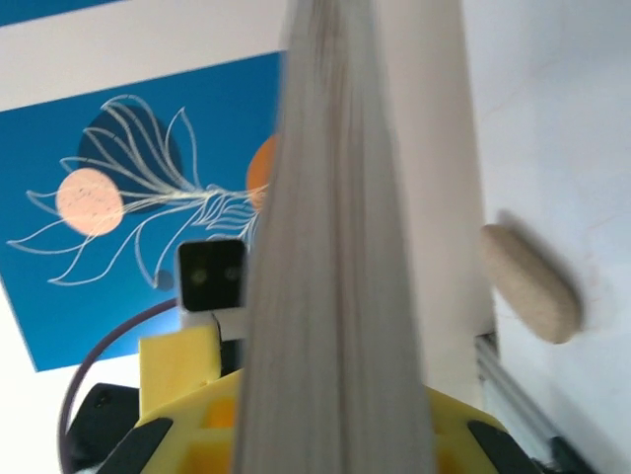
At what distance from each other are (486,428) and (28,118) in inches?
27.39

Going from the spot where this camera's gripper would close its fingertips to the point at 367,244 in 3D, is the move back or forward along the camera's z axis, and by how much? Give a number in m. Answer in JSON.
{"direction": "back", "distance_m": 0.027}

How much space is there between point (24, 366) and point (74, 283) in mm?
183

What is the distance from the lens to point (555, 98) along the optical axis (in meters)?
0.324

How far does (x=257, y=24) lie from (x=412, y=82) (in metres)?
0.231

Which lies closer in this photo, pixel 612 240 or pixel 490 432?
pixel 490 432

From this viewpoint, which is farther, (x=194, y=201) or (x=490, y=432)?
(x=194, y=201)

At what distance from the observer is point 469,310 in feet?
2.051

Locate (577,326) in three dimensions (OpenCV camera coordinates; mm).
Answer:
(239, 81, 347)

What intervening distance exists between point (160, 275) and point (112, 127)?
230 millimetres

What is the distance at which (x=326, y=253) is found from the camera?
0.066 m

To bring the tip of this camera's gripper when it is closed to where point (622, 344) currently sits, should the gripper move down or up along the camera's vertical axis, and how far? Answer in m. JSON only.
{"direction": "down", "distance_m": 0.050}

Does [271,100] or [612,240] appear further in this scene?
[271,100]

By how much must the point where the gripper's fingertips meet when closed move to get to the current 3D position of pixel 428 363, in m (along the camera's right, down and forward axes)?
(0.192, 0.179, 0.556)

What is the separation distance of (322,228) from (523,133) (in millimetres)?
392

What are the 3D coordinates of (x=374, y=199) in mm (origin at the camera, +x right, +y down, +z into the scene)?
(11, -7, 70)

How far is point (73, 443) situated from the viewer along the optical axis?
22.4cm

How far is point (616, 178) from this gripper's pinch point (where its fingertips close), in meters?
0.292

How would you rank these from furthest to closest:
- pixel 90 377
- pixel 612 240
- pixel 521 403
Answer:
pixel 90 377 > pixel 521 403 > pixel 612 240

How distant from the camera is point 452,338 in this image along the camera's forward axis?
2.093 feet

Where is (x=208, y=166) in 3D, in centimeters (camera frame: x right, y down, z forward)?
(-15.6, -10.5, 57.5)

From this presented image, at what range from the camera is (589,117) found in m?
0.290

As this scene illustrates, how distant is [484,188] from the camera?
1.641 ft

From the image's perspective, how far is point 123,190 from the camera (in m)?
0.581

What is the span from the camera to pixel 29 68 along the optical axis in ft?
1.784

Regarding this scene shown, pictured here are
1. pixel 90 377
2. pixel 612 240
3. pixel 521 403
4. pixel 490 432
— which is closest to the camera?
pixel 490 432

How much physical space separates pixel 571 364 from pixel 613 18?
30.2cm
